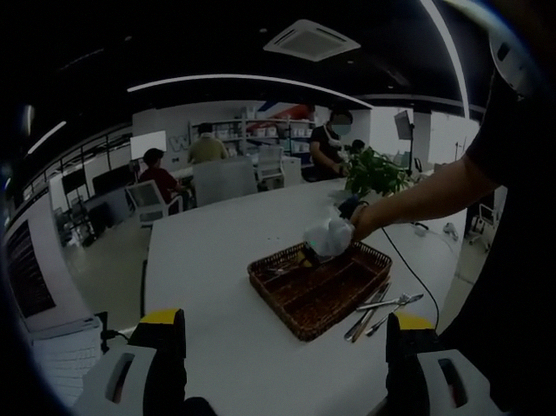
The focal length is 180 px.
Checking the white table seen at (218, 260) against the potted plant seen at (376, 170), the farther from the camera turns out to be the potted plant.
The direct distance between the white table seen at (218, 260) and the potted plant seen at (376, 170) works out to 30 inches.
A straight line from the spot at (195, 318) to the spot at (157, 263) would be 13 inches long.
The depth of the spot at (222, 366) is 10 inches.
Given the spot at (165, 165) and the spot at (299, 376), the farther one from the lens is the spot at (165, 165).
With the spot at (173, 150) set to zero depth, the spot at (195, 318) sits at -150 inches.
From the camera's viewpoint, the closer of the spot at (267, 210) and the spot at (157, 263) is the spot at (157, 263).
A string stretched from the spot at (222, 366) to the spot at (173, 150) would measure 219 inches.
